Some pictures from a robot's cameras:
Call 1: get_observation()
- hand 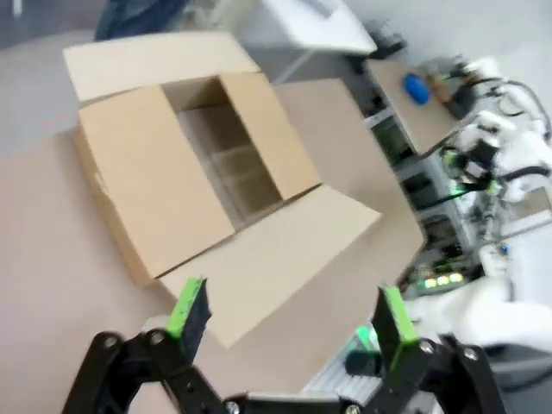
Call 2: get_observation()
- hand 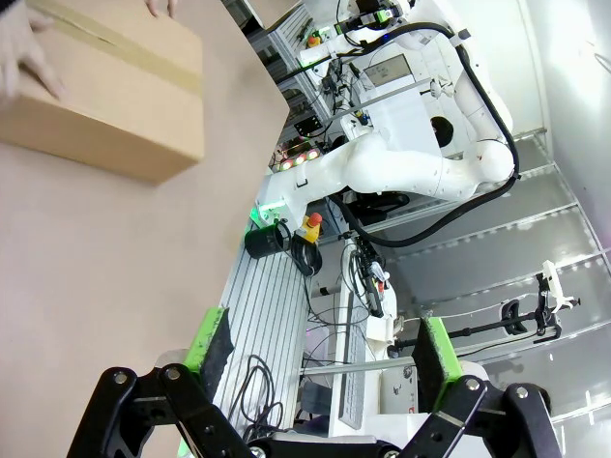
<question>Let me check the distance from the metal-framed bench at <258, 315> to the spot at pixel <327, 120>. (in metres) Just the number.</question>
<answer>1.38</answer>
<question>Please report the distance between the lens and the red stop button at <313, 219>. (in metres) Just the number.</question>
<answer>1.14</answer>
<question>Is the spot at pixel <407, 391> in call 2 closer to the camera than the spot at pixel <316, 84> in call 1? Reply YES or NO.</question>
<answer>NO</answer>
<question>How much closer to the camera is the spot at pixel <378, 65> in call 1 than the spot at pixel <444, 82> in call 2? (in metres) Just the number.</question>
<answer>1.21</answer>
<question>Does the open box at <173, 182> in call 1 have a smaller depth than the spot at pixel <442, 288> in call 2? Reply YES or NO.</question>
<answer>YES</answer>
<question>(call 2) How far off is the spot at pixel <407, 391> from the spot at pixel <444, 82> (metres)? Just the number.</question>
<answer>2.69</answer>
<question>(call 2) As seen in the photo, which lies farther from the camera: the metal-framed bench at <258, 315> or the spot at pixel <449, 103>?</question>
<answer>spot at pixel <449, 103></answer>
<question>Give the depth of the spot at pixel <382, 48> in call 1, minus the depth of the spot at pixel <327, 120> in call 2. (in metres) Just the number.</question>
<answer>0.74</answer>
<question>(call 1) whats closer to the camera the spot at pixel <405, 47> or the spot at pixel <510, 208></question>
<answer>spot at pixel <510, 208></answer>
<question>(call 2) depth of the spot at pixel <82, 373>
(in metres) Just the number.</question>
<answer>0.33</answer>
